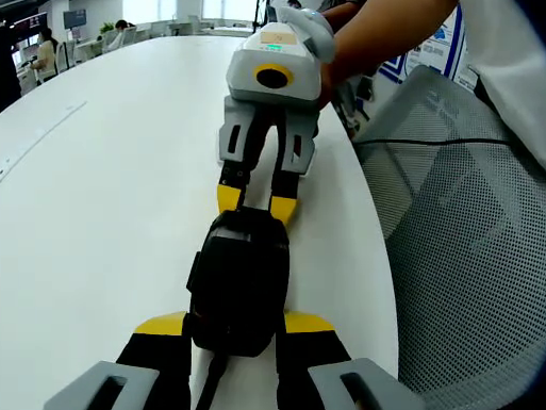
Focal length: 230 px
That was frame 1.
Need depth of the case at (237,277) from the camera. 3.7 inches
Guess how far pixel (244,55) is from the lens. 5.3 inches
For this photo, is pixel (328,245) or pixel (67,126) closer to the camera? pixel (328,245)
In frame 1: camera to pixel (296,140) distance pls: 7.9 inches
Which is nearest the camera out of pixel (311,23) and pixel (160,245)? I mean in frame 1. pixel (311,23)
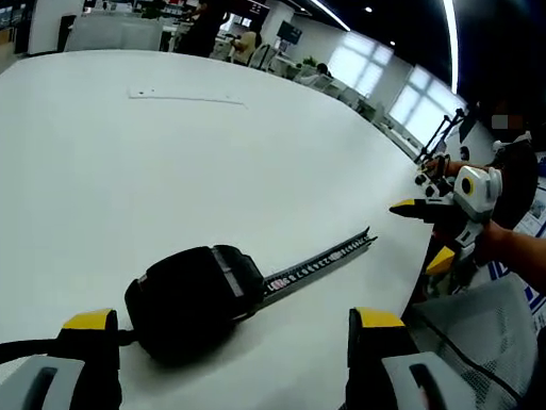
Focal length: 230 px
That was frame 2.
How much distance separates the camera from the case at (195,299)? 3.7 inches
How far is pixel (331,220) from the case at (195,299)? 10.7 inches
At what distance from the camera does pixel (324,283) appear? 9.5 inches
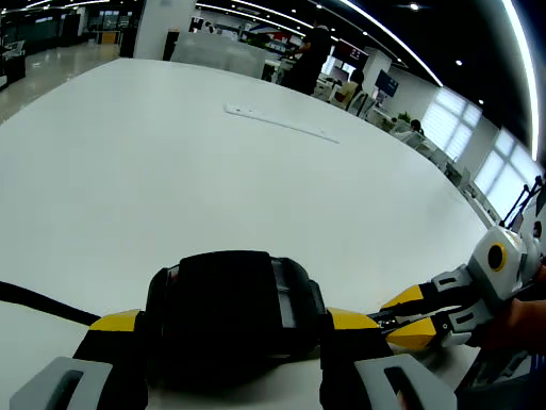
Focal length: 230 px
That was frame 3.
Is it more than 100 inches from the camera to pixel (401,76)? yes
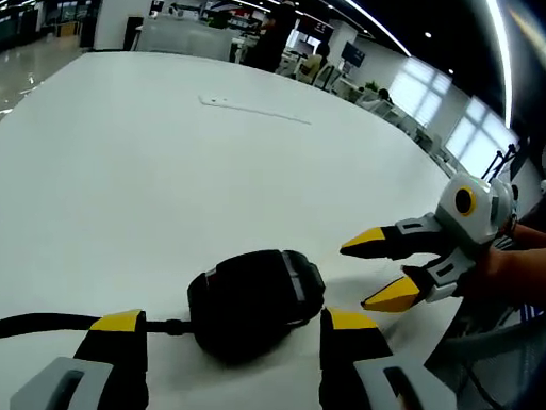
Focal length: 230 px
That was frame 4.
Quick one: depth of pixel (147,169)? 9.5 inches
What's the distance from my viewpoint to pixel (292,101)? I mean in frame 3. 28.9 inches
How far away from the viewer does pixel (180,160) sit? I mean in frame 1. 10.2 inches
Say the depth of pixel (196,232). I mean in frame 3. 7.4 inches
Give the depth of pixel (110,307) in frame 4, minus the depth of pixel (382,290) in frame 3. -3.6 inches
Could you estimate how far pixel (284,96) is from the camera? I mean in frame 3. 30.6 inches
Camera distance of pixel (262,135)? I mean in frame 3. 15.5 inches
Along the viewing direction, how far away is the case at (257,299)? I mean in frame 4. 4.3 inches
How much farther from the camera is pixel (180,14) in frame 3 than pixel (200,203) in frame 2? 130.7 inches
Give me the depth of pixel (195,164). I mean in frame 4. 11.0 inches
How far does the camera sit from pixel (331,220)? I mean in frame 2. 13.2 inches
